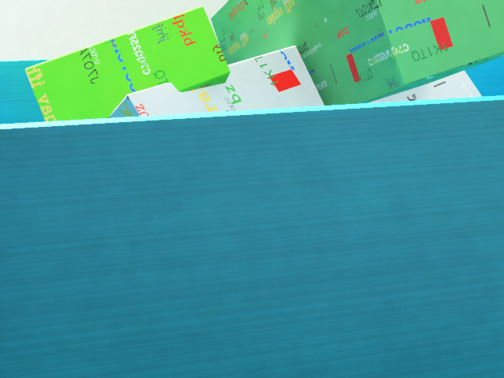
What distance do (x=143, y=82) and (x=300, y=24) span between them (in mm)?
80

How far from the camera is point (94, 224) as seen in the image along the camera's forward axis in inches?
9.64

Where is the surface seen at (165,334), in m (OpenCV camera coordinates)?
(-0.024, 0.041, 0.257)

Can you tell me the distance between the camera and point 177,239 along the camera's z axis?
253mm

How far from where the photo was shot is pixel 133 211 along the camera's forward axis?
247mm

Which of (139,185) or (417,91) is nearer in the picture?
(139,185)

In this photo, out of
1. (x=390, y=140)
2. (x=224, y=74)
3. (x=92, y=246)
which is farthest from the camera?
(x=224, y=74)

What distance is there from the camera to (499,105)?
0.901 ft

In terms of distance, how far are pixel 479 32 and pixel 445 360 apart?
11.9 centimetres

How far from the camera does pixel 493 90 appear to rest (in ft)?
1.832

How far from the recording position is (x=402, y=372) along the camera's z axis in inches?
11.15

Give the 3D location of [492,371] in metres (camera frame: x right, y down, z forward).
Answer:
(0.078, 0.059, 0.293)

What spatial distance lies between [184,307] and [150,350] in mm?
16

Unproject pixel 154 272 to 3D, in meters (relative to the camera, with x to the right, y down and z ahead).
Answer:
(-0.027, 0.023, 0.253)

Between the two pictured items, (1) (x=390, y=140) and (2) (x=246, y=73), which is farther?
(2) (x=246, y=73)

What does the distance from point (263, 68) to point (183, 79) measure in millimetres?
46

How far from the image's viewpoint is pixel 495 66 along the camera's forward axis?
55.6cm

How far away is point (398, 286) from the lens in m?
0.277

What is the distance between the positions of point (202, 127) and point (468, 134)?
0.083 meters

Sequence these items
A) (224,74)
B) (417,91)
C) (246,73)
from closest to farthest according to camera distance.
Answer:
(224,74), (246,73), (417,91)

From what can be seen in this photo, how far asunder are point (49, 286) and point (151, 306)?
1.14 inches

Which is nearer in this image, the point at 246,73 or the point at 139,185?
the point at 139,185

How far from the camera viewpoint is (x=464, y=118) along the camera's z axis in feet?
0.892
